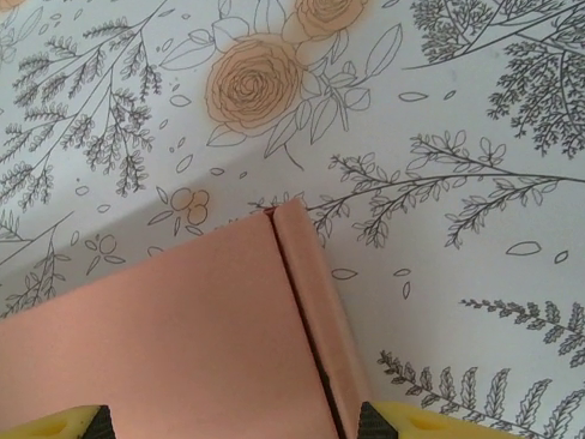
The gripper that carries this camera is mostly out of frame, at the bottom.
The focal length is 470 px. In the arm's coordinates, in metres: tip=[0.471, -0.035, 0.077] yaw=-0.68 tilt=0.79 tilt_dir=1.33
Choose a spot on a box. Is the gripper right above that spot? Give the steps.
Box: pixel (216, 348)
Going straight down, the gripper lands at: (268, 416)
Error right in the image ~ -0.013 m
Error up in the image ~ 0.016 m
Image right, in the arm's axes = (cos(yaw), sin(yaw)) = (cos(-0.68), sin(-0.68)) = (0.778, -0.629)
Image up, in the arm's axes = (-sin(yaw), cos(yaw)) = (0.629, 0.778)
Move = error right * image right + error up * image up = -0.013 * (0.778, -0.629) + 0.016 * (0.629, 0.778) = (0.000, 0.021) m
Target = tip + move = (0.471, -0.035) + (0.000, 0.021) = (0.471, -0.014) m
Length of the move = sqrt(0.000**2 + 0.021**2) = 0.021 m
Lined up (within 0.02 m)? 0.021 >= 0.02, so no
